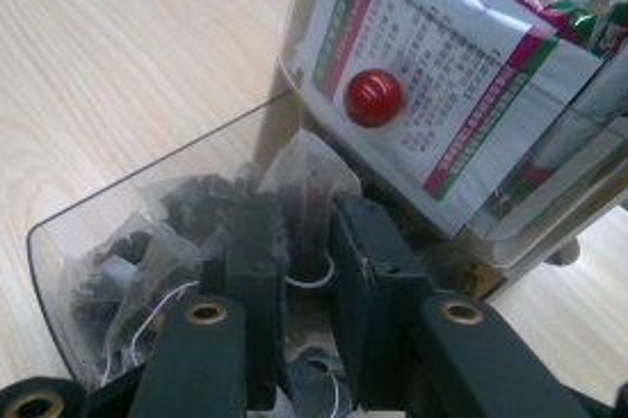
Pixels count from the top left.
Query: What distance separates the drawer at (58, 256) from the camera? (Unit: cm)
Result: I'd estimate 19.5 cm.
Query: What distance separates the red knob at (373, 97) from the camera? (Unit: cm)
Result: I'd estimate 14.4 cm.
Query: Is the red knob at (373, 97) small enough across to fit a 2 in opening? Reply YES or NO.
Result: YES
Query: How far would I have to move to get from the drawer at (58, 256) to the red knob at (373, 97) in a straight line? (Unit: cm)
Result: About 13.3 cm apart.
